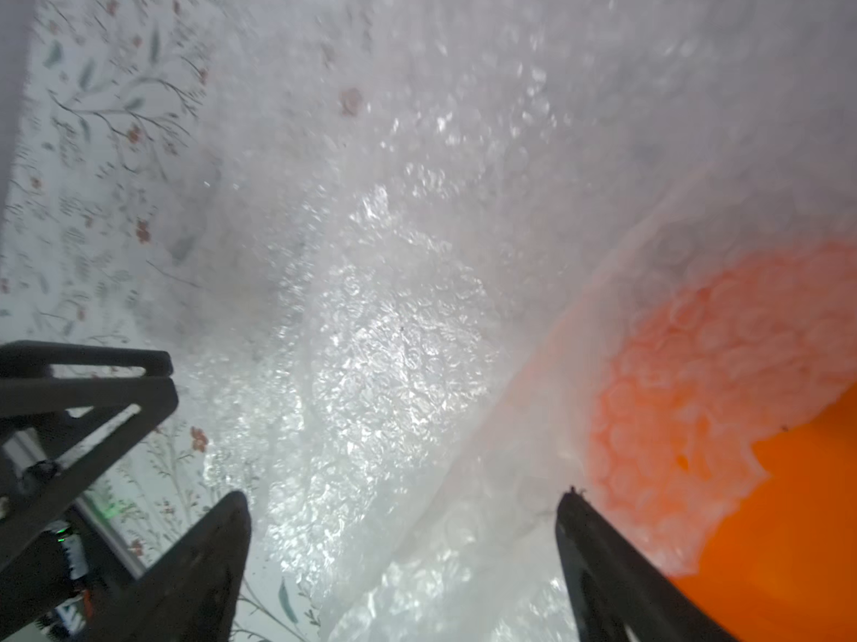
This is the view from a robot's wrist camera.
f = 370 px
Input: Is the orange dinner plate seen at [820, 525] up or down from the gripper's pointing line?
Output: Down
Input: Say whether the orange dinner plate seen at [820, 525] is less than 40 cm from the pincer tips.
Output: Yes
